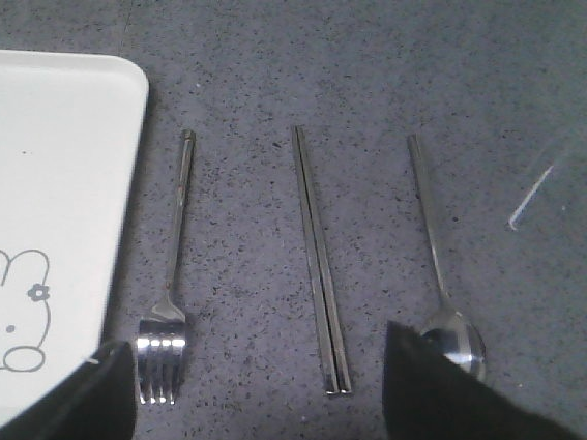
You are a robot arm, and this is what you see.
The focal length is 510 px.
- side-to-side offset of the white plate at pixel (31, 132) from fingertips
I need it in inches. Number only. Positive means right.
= -6.1
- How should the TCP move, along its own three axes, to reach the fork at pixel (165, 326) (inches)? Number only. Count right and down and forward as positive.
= [-2.0, 2.8, 5.6]
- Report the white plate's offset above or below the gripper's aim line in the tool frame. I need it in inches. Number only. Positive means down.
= -0.6
